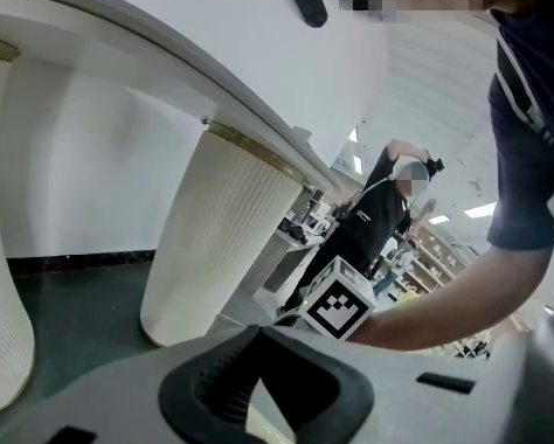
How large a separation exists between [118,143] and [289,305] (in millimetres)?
1651

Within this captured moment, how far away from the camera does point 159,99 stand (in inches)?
18.12

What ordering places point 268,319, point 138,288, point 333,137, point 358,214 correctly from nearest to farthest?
1. point 138,288
2. point 268,319
3. point 358,214
4. point 333,137

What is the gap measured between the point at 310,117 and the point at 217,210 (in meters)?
1.102

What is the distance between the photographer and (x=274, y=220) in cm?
43.5

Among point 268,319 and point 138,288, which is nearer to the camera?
point 138,288

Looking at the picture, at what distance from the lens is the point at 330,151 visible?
1.694 m

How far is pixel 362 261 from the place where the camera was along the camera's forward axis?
50.85 inches

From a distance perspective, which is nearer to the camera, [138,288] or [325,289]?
[325,289]

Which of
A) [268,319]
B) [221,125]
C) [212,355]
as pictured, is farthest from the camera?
[268,319]

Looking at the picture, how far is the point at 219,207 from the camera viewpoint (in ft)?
1.174

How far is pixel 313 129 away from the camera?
4.116 ft

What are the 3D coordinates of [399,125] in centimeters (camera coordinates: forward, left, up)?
(251.6, -201.8, 162.3)

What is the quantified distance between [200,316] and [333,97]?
1581 millimetres

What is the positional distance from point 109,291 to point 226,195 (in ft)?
2.320

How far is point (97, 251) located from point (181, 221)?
0.589m

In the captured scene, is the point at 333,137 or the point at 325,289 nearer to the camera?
the point at 325,289

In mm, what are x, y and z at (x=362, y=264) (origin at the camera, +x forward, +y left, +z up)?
(1306, -680, -321)

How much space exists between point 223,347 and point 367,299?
6.44 inches

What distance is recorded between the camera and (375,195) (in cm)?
119.5

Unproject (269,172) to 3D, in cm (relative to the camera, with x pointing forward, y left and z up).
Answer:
(34.8, 1.4, 9.9)

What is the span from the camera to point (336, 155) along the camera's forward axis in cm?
186.4

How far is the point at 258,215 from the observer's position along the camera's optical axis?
1.289 feet
